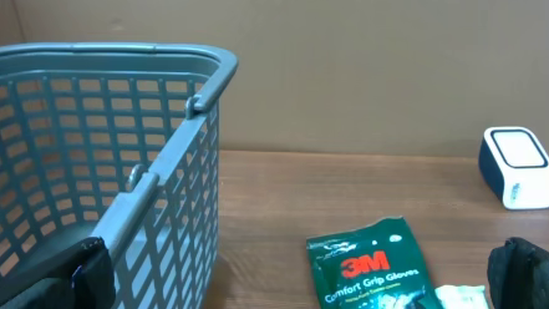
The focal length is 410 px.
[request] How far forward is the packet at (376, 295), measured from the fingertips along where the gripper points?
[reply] 24.1 cm
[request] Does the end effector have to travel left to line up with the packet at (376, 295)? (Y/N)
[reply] N
